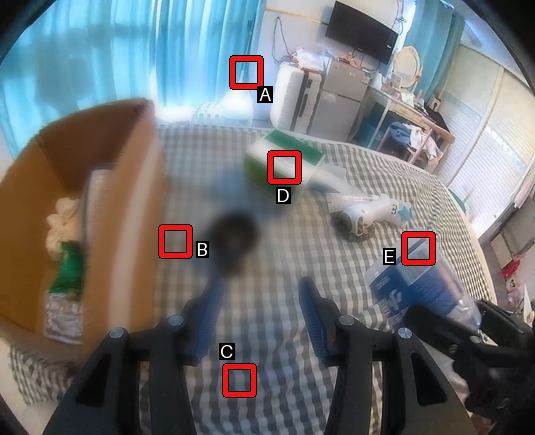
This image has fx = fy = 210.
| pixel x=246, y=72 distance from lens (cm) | 147 |
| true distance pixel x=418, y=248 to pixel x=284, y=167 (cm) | 19 |
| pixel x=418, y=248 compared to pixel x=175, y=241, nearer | pixel x=418, y=248 |
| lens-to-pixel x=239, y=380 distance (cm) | 17 |
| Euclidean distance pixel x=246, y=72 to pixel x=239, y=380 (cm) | 204 |
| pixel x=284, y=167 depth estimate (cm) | 25 |
